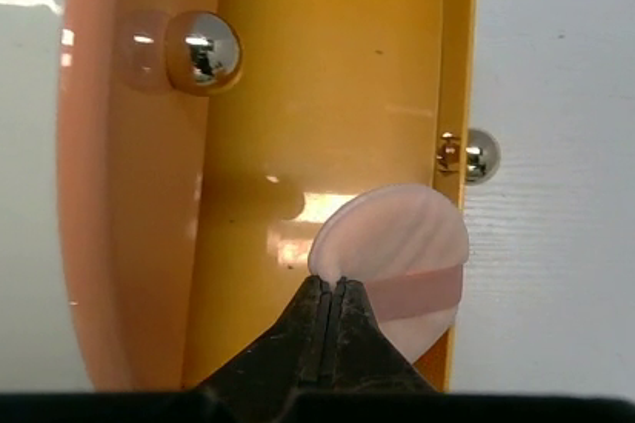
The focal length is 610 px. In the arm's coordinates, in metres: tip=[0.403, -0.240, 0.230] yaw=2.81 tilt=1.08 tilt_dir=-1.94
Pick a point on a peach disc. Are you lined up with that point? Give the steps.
Peach disc: at (392, 254)
Going straight down, the gripper lands at: (328, 324)
Offset right in the image ≈ 0.014 m
Offset up in the image ≈ 0.010 m
Image right, in the arm's axes = (cos(yaw), sin(yaw)) = (cos(2.81), sin(2.81)) = (-0.946, 0.326)
Image up, in the arm's axes = (-sin(yaw), cos(yaw)) = (-0.326, -0.946)
Move = offset right × image right + offset up × image up = 0.014 × (-0.946, 0.326) + 0.010 × (-0.326, -0.946) = (-0.017, -0.005) m
Target = tip + move = (0.403, -0.240) + (-0.017, -0.005) = (0.386, -0.245) m
Distance to move = √((-0.017)² + (-0.005)²) = 0.018 m
Lined up (within 0.02 m)? 0.018 < 0.02, so yes
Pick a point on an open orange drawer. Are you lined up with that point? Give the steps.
Open orange drawer: at (325, 36)
Going straight down, the gripper lands at: (328, 324)
Offset right in the image ≈ -0.004 m
Offset up in the image ≈ 0.131 m
Image right, in the arm's axes = (cos(yaw), sin(yaw)) = (cos(2.81), sin(2.81)) = (-0.946, 0.326)
Image up, in the arm's axes = (-sin(yaw), cos(yaw)) = (-0.326, -0.946)
Move = offset right × image right + offset up × image up = -0.004 × (-0.946, 0.326) + 0.131 × (-0.326, -0.946) = (-0.039, -0.125) m
Target = tip + move = (0.403, -0.240) + (-0.039, -0.125) = (0.364, -0.365) m
Distance to move = √((-0.039)² + (-0.125)²) = 0.131 m
Lined up (within 0.02 m)? 0.131 ≥ 0.02, so no
